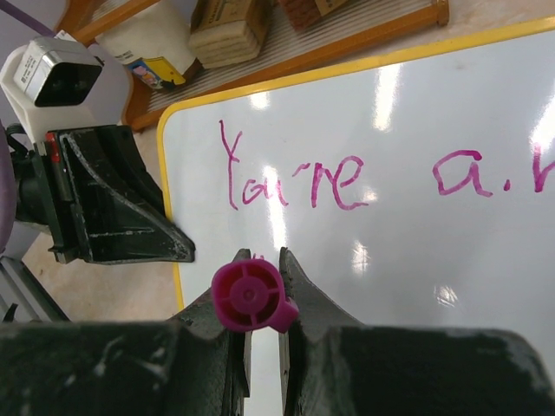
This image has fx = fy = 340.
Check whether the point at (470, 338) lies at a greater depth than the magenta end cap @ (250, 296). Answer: No.
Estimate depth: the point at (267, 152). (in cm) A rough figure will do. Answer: Approximately 21 cm.
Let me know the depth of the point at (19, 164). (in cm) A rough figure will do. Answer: Approximately 26 cm.
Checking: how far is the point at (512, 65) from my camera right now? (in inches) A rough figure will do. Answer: Approximately 5 in.
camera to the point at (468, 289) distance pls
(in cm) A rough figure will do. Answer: Approximately 16 cm.
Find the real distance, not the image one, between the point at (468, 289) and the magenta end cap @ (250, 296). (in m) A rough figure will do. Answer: Approximately 0.13 m.
